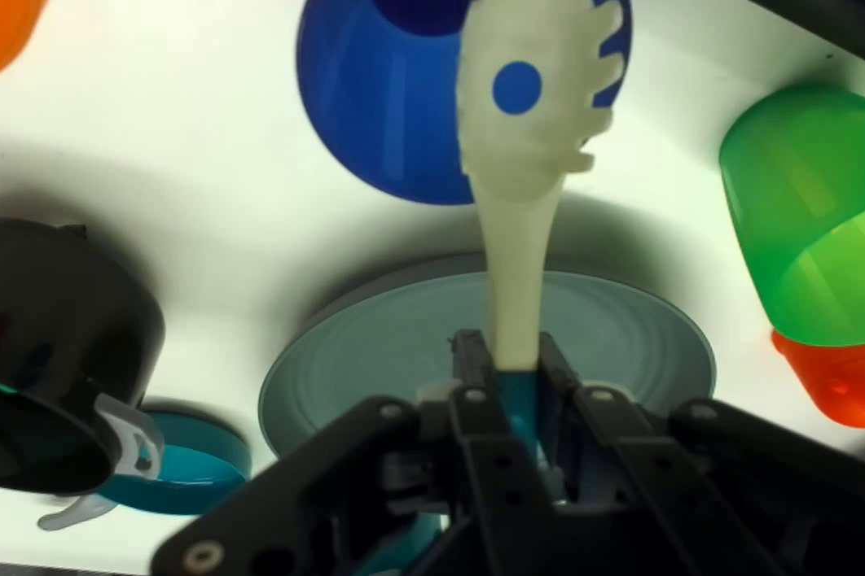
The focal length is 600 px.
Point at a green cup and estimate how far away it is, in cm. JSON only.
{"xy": [814, 159], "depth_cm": 19.7}
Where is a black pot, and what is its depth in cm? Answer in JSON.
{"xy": [32, 334], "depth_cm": 22.8}
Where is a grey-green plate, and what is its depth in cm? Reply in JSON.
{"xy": [372, 351], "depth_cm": 34.0}
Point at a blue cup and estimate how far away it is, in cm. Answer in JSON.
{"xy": [379, 45], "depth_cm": 18.5}
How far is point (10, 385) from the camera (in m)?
0.21
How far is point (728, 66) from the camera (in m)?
0.22
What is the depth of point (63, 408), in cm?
22.2
